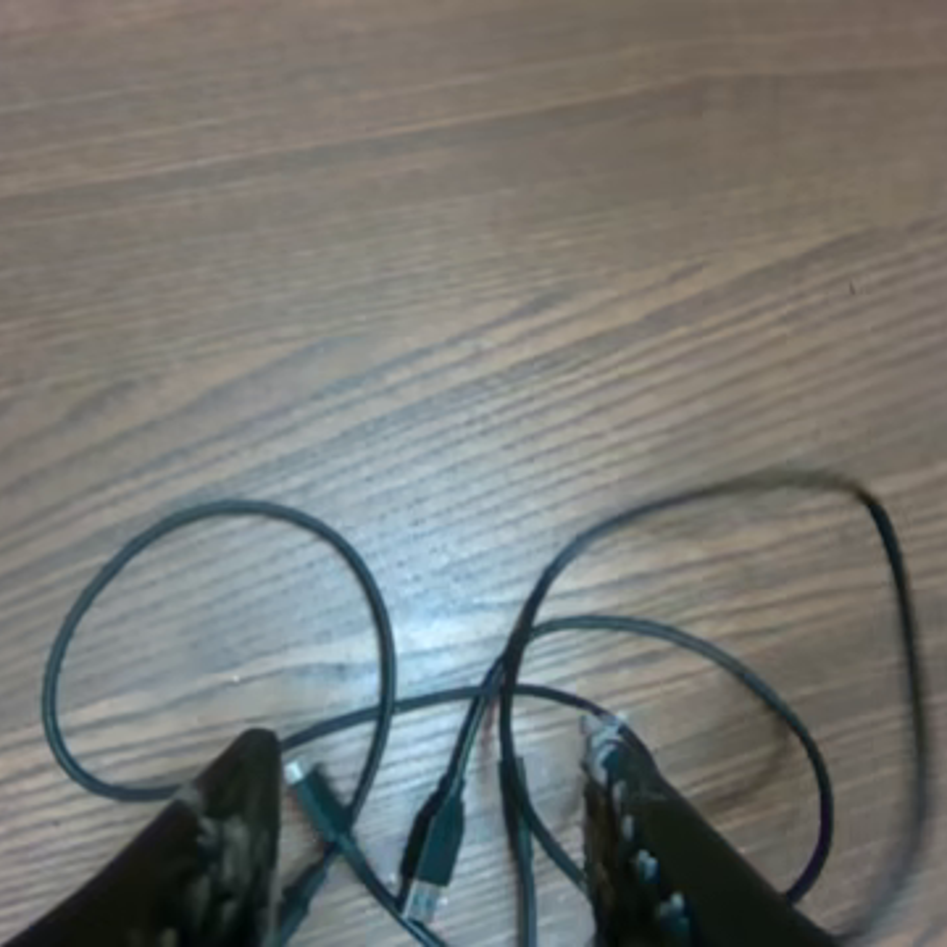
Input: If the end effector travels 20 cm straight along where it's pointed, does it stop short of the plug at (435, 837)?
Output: no
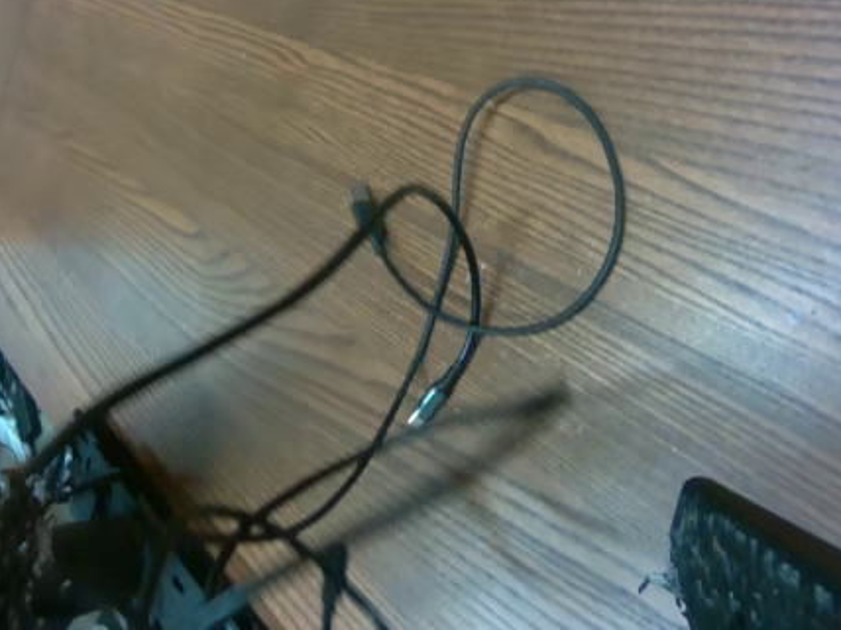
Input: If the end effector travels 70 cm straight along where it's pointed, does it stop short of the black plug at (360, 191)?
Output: no
